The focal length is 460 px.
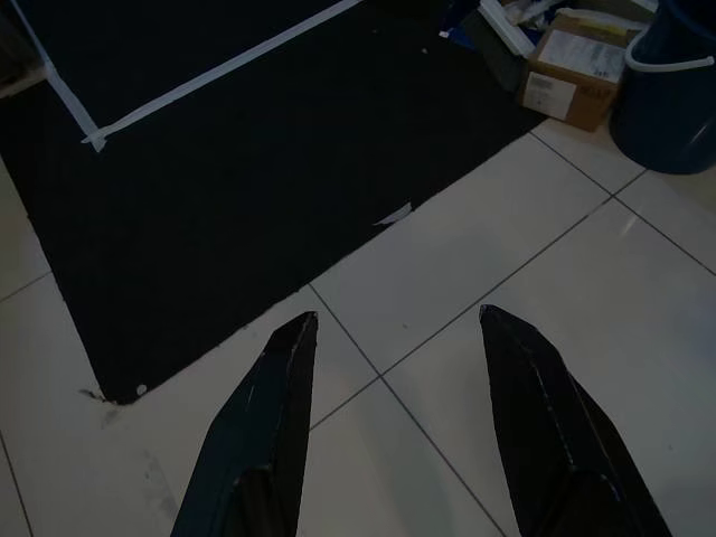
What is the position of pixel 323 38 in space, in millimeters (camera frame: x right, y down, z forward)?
(-101, -575, 1135)

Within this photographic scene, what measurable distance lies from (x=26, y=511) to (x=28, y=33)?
1189 mm

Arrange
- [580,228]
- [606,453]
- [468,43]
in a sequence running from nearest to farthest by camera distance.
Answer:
1. [606,453]
2. [580,228]
3. [468,43]

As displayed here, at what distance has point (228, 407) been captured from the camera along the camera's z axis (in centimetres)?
7.6

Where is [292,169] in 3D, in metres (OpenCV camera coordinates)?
(-0.149, -0.210, 0.954)

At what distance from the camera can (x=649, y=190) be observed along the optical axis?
871 mm

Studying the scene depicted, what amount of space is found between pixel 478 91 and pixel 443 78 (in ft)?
0.28

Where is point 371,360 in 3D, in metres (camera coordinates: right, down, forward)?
(0.012, 0.148, 0.760)

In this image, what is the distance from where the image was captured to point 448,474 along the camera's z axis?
2.206ft

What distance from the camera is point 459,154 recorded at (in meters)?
0.94

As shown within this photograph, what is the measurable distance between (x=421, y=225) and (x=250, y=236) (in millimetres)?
329

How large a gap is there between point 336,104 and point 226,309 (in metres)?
0.52

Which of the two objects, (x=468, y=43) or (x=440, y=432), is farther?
(x=468, y=43)

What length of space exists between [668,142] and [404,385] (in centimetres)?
65.0

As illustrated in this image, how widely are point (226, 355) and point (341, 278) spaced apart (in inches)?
9.39

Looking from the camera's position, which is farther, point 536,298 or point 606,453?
point 536,298

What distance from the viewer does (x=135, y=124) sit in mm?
1052

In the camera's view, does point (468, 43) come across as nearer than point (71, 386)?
No

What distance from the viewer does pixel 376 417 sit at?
2.355 feet

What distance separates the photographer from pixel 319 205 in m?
0.91

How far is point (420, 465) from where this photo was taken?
68.1 centimetres

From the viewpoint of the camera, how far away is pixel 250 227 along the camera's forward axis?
89.7cm

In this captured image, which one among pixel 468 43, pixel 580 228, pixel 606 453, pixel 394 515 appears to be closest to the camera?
pixel 606 453
